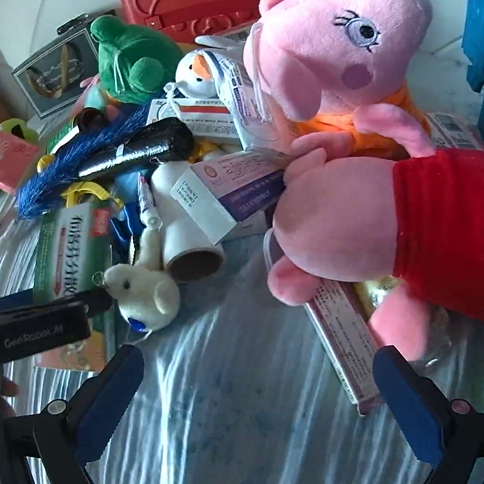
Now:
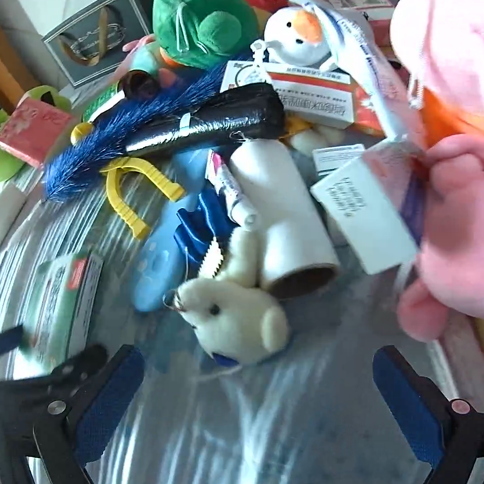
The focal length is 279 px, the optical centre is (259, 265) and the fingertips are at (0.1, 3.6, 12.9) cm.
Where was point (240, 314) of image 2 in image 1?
[143, 287]
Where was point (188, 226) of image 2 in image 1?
[117, 231]
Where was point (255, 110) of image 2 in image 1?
[165, 140]
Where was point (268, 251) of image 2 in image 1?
[166, 243]
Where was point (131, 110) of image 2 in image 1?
[83, 142]
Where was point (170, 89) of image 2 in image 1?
[114, 122]
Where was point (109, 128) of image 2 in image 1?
[66, 158]
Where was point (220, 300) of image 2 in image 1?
[129, 277]
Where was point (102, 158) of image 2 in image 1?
[61, 182]
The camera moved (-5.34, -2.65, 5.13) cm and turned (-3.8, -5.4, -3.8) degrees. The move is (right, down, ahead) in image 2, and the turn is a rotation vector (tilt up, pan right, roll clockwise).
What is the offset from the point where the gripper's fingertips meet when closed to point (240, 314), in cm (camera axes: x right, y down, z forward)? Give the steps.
In image 1: (143, 287)
Lens distortion: too large to triangulate
Depth ≈ 13.6 cm
Right of the camera = (x - centre x) × depth / focal length = (240 - 259) × 13.6 / 279 = -0.9 cm
Down from the camera = (y - centre y) × depth / focal length = (314 - 265) × 13.6 / 279 = 2.4 cm
Offset = (right, down, depth) - fingertips = (-0.9, 2.4, 13.6) - (0.1, 3.6, 12.9) = (-1.0, -1.2, 0.7) cm
If I closed now, would that point be between the fingertips? maybe
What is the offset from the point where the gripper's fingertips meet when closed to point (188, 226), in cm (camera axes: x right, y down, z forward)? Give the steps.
In image 1: (117, 231)
Lens distortion: too large to triangulate
Depth ≈ 16.7 cm
Right of the camera ≈ -4.4 cm
Down from the camera ≈ -2.4 cm
Offset = (right, down, depth) - fingertips = (-4.4, -2.4, 16.7) - (0.1, 3.6, 12.9) = (-4.5, -6.0, 3.8) cm
If I closed now, would that point be between the fingertips? no
